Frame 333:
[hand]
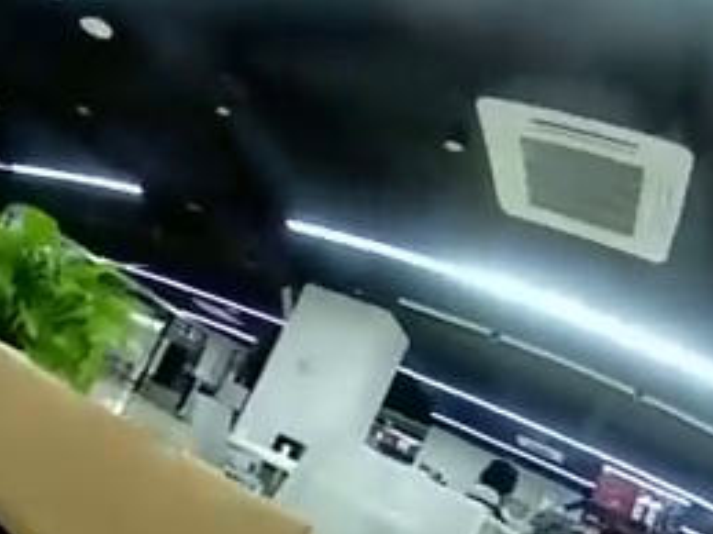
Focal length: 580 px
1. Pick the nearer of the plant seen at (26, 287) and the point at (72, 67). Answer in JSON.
{"estimate": "plant seen at (26, 287)"}
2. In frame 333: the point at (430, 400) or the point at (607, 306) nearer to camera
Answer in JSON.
{"estimate": "point at (607, 306)"}
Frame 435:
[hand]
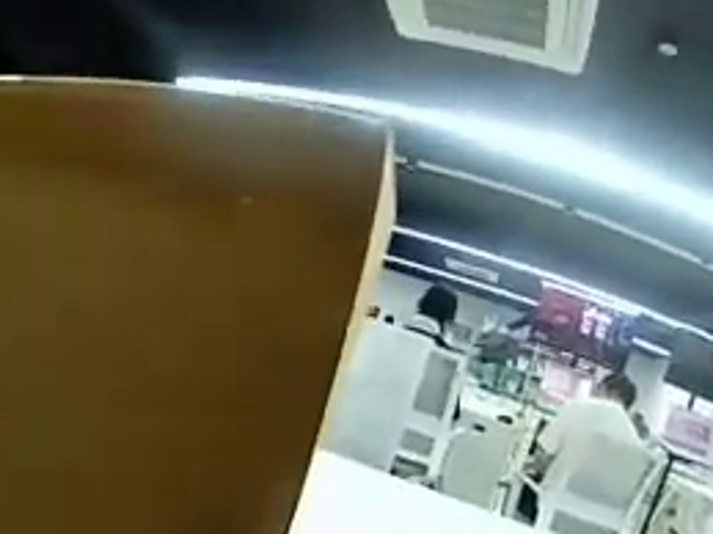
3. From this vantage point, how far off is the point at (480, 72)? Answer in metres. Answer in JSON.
{"estimate_m": 3.22}
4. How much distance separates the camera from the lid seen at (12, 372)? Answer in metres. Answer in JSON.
{"estimate_m": 0.14}
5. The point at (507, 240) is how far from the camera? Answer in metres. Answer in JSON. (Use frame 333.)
{"estimate_m": 3.64}
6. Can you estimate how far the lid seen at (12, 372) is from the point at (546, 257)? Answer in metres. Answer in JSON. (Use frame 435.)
{"estimate_m": 5.87}
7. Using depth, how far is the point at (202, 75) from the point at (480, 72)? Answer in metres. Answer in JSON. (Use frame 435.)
{"estimate_m": 2.16}
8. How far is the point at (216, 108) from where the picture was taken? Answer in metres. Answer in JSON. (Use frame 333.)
{"estimate_m": 3.62}
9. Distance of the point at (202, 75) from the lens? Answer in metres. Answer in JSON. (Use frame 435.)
{"estimate_m": 4.22}
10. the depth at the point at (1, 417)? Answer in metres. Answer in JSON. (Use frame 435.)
{"estimate_m": 0.14}
